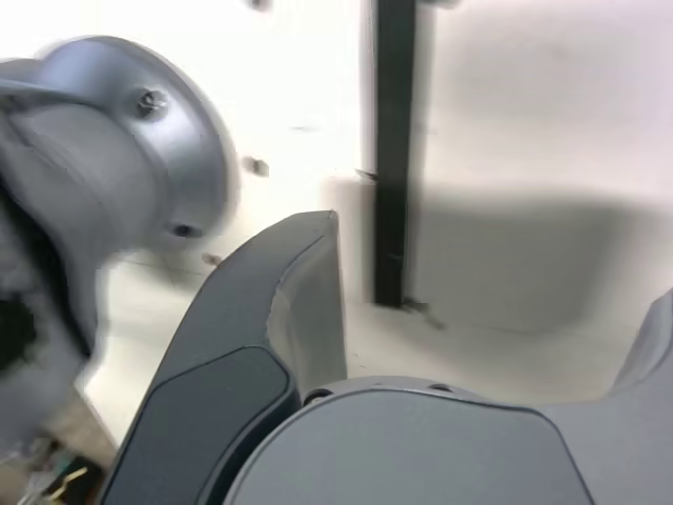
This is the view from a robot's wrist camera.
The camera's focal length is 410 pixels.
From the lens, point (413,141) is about 15.9 centimeters away.
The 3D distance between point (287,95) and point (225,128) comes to 3.5 centimeters.
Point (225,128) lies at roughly 17.9 centimeters from the camera.
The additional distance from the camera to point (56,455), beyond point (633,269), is 263.2 centimeters.
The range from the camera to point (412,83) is 14.6 centimeters.
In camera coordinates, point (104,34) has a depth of 17.0 centimeters.
